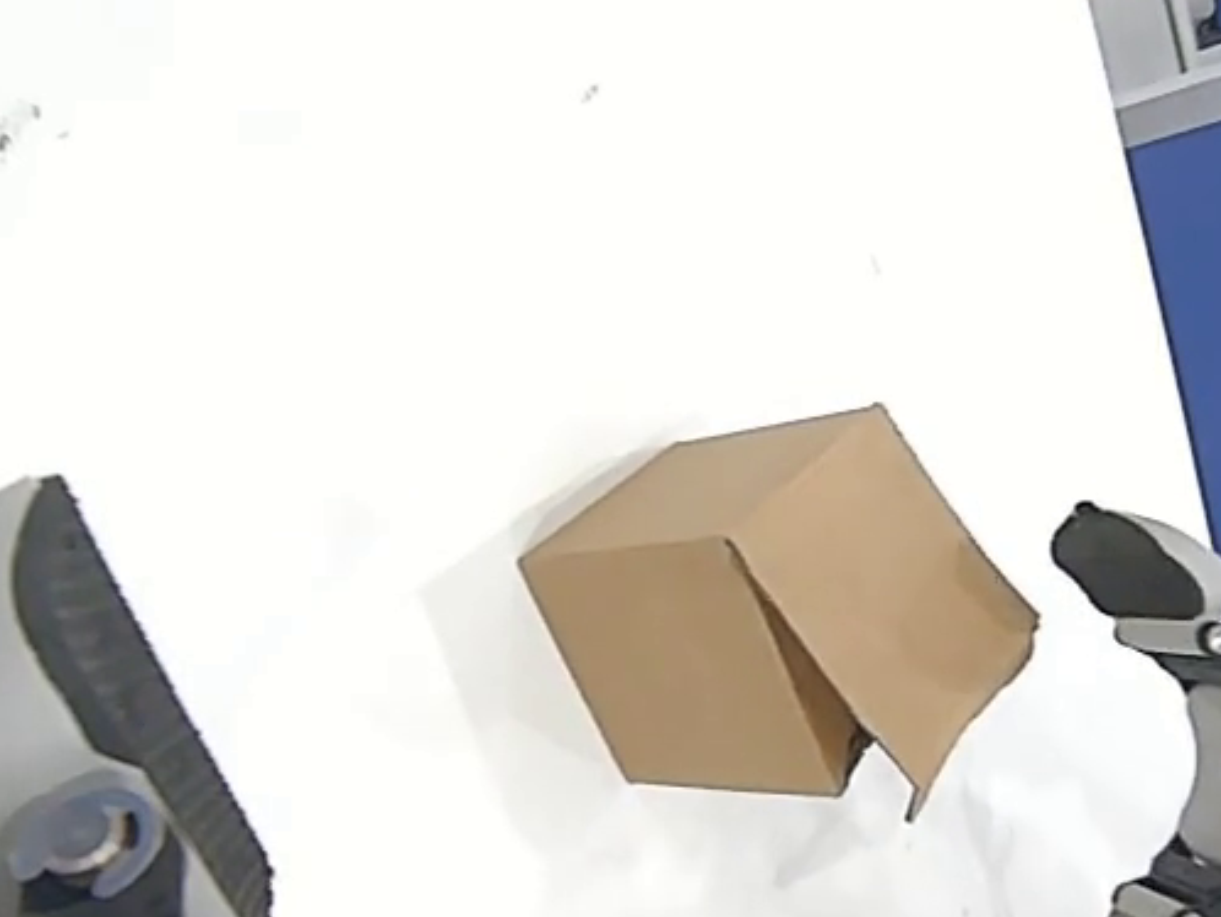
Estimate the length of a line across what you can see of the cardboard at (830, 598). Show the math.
True size ≈ 12.2 cm
Endpoints: (615, 758), (950, 510)
Size in the image = √((950 − 615)² + (758 − 510)²) = 417 px
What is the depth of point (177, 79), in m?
0.269
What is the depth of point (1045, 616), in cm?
58.1
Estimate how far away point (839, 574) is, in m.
0.304
